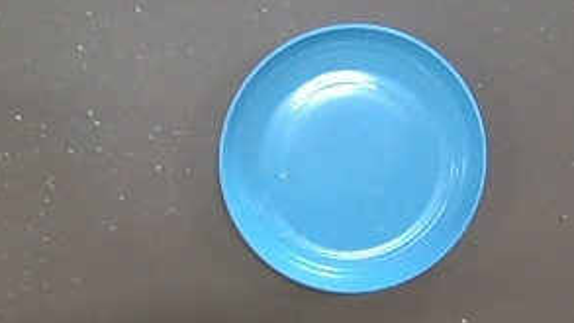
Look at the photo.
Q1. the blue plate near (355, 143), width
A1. 19.6 cm

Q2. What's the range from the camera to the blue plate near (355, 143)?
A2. 57.4 cm

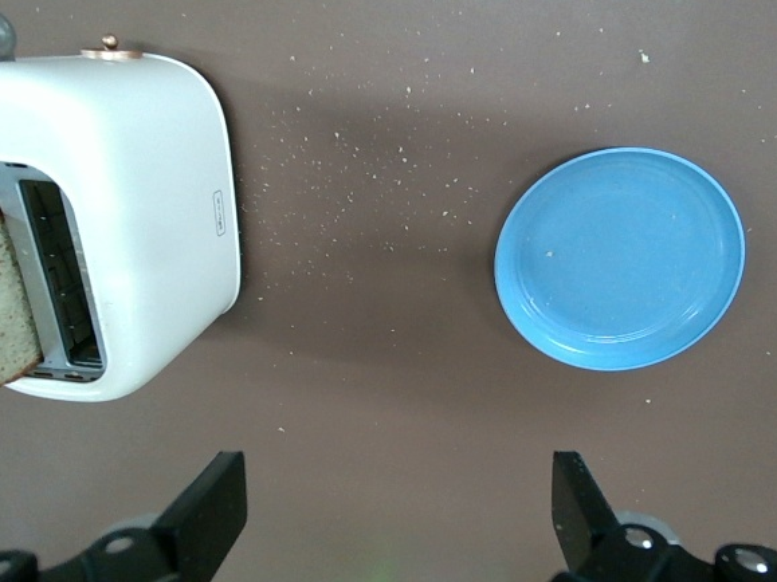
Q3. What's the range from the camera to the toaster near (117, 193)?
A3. 30.5 cm

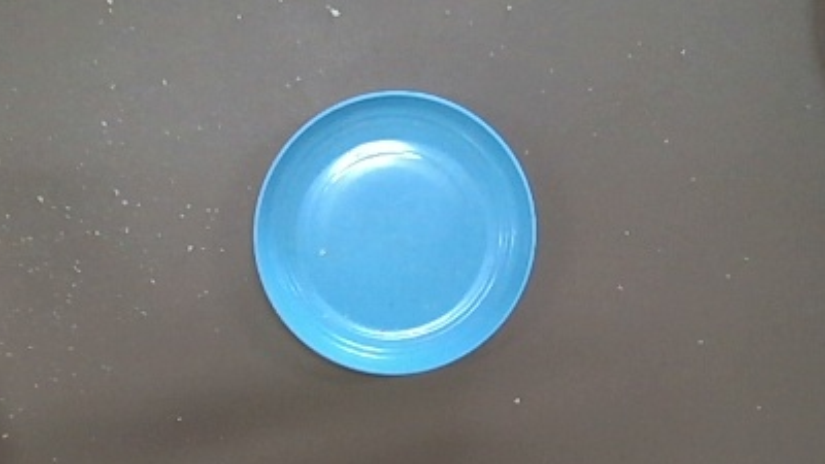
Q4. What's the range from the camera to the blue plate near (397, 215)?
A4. 57.3 cm

